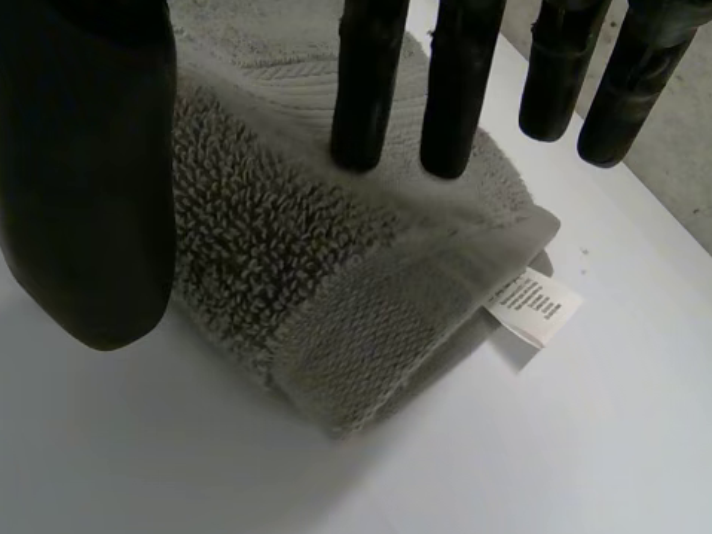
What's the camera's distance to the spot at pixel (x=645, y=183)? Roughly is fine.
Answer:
573 millimetres
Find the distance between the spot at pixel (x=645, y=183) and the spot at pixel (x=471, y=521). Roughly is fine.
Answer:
459 millimetres
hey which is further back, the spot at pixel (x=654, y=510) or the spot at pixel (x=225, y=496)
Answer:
the spot at pixel (x=654, y=510)
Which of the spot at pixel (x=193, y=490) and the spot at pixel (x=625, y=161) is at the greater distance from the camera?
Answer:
the spot at pixel (x=625, y=161)
